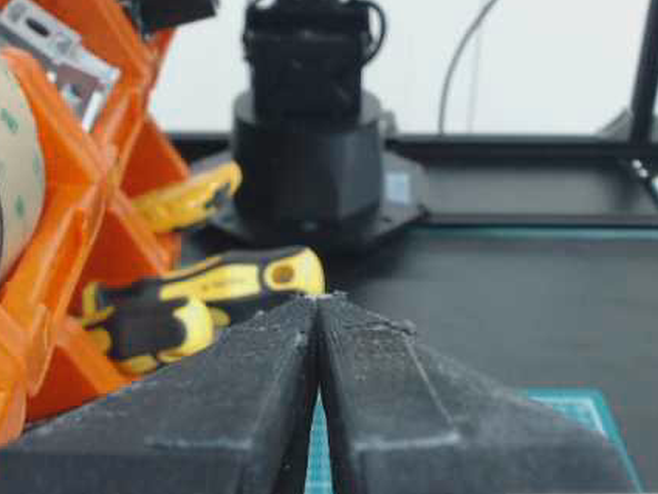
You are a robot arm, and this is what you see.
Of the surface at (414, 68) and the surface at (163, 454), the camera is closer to the surface at (163, 454).
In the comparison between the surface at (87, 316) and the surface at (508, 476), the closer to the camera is the surface at (508, 476).
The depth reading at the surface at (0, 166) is 35.8 cm.
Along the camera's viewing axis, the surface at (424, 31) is 176.3 cm out.
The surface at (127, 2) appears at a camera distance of 57.2 cm.
